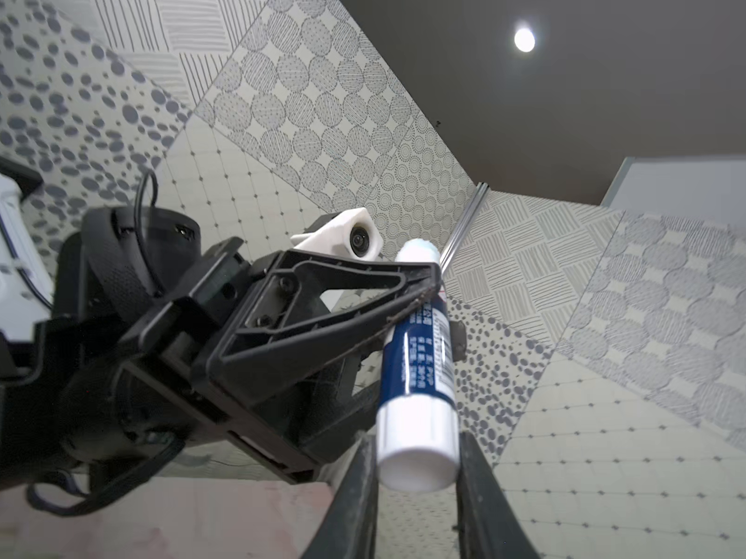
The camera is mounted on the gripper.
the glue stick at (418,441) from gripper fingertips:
2.1 centimeters
